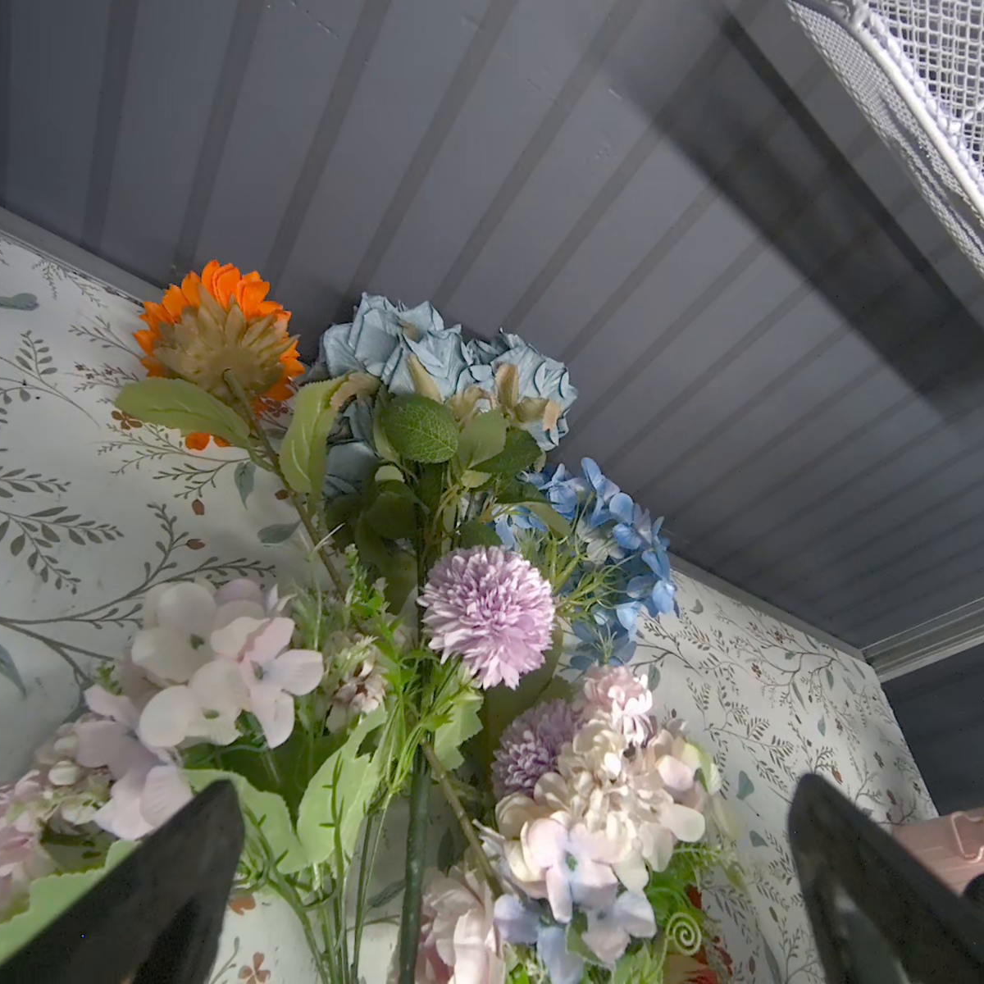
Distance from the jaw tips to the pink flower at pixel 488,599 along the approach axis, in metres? 0.147 metres.
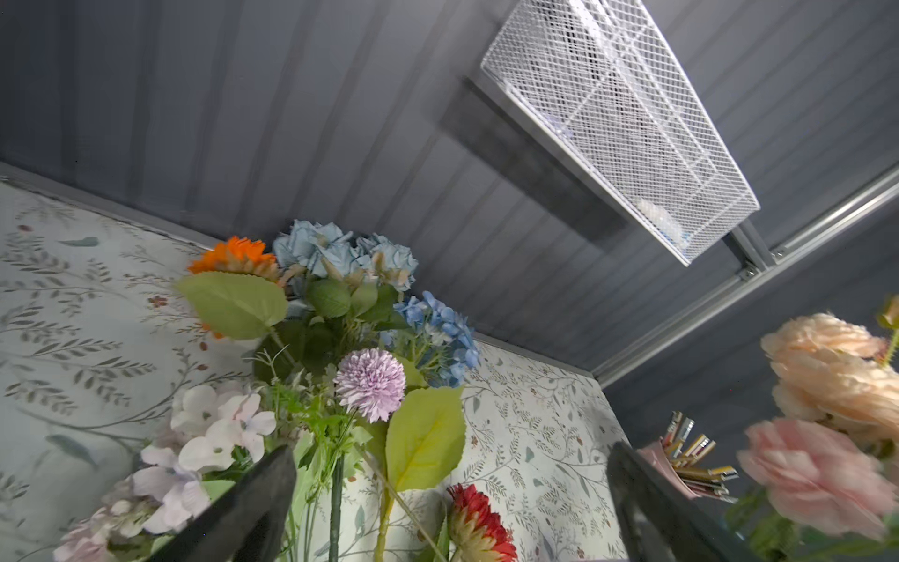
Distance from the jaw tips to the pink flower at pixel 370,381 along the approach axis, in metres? 0.152 metres.
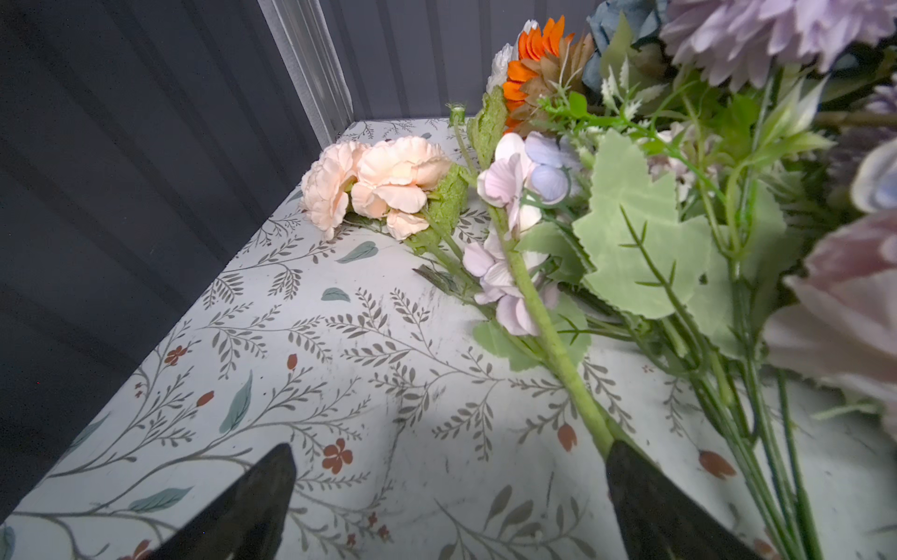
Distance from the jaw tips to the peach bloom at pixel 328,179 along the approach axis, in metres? 0.159 metres.
